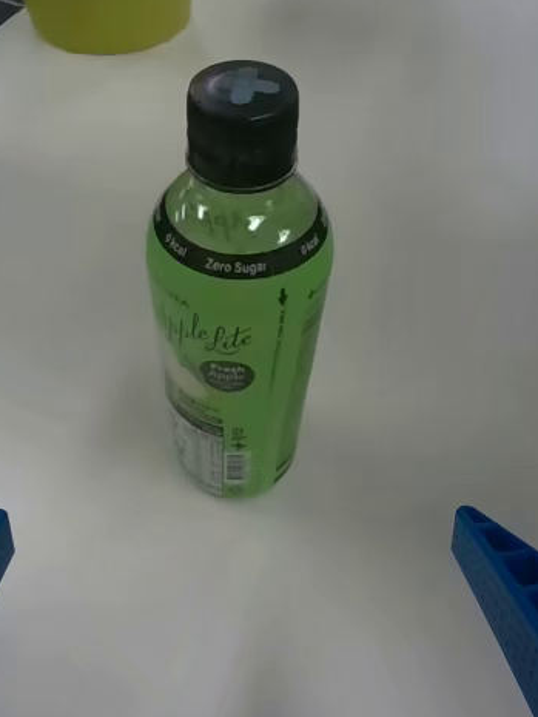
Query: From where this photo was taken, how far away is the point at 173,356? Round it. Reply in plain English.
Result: The point at 173,356 is at a depth of 22 centimeters.
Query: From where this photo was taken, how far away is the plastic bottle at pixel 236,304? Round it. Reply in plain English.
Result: The plastic bottle at pixel 236,304 is at a depth of 18 centimeters.
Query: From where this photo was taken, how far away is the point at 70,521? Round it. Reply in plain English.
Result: The point at 70,521 is at a depth of 30 centimeters.
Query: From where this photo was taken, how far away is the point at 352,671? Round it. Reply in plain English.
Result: The point at 352,671 is at a depth of 27 centimeters.
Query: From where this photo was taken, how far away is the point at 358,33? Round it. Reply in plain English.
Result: The point at 358,33 is at a depth of 60 centimeters.
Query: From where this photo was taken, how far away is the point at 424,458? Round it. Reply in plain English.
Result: The point at 424,458 is at a depth of 33 centimeters.
